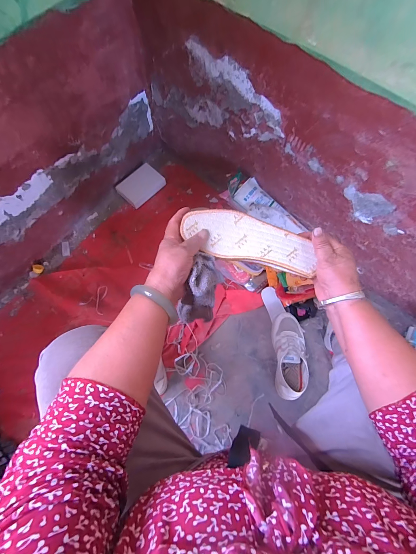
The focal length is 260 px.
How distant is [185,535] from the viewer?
0.199m

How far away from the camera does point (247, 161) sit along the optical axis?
30.13 inches

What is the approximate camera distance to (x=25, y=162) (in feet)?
2.062

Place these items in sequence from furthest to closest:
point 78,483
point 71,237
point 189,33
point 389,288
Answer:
point 71,237, point 389,288, point 189,33, point 78,483

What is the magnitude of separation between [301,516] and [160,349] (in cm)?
20.4

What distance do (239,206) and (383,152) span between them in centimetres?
36.7

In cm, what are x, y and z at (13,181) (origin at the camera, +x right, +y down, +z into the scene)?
(-48.0, -23.6, 63.5)

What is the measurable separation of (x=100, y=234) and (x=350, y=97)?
790 mm

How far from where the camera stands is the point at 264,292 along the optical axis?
824mm

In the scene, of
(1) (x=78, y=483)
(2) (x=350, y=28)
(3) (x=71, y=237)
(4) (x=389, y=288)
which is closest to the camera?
(1) (x=78, y=483)

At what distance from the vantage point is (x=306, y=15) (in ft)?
1.380

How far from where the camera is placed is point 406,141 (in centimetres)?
46.5

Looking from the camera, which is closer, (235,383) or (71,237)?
(235,383)

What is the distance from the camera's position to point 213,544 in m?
0.189

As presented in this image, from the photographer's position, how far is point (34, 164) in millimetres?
648

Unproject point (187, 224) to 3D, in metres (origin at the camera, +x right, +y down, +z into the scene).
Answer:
(-0.032, -0.081, 0.397)

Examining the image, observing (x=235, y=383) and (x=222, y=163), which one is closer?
(x=235, y=383)

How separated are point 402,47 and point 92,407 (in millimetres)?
621

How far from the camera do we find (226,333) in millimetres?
814

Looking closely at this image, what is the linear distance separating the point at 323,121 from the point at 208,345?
0.651m

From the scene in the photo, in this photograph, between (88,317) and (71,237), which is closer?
(88,317)

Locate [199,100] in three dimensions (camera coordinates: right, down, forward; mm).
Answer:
(-24, -485, 704)

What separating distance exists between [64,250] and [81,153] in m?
0.323
